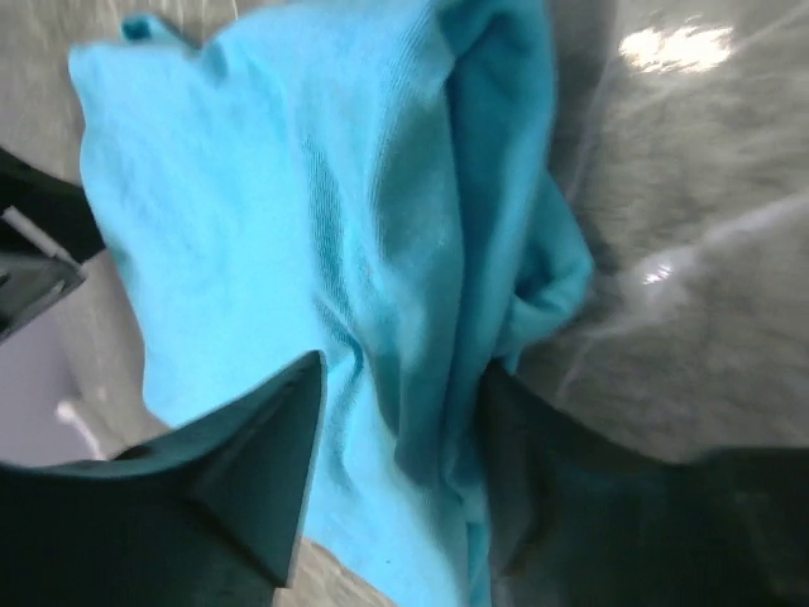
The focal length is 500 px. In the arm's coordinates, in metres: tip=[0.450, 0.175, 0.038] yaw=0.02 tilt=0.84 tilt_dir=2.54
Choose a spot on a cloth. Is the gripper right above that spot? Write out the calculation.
Cloth: at (436, 380)
Spot straight below the gripper: (397, 362)
Error right in the picture ≈ 0.025 m
Error up in the picture ≈ 0.009 m (measured in the arm's xy plane; from this camera angle, the point appears below the landing spot)
Picture right, in the arm's axes = (cos(yaw), sin(yaw)) = (cos(0.02), sin(0.02)) = (1.000, 0.020)
Picture up, in the arm's axes = (-sin(yaw), cos(yaw)) = (-0.020, 1.000)
Move = error right · picture right + error up · picture up = 0.025 · (1.000, 0.020) + 0.009 · (-0.020, 1.000) = (0.025, 0.009) m
Goal = tip + move = (0.450, 0.175) + (0.025, 0.009) = (0.475, 0.184) m
Distance to move = √(0.025² + 0.009²) = 0.027 m
Lined up (within 0.02 m)? 0.027 ≥ 0.02, so no
